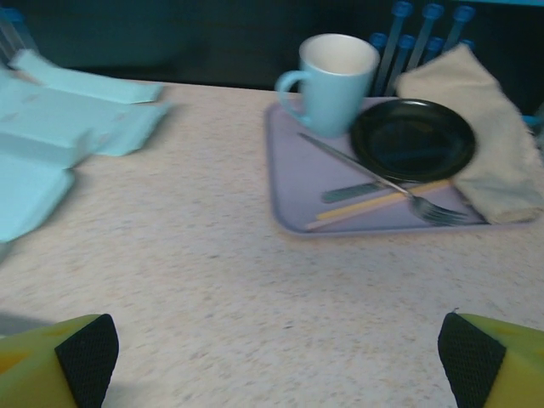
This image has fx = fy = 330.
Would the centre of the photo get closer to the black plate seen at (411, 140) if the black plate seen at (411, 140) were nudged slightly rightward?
no
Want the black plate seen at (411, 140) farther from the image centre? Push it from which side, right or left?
left
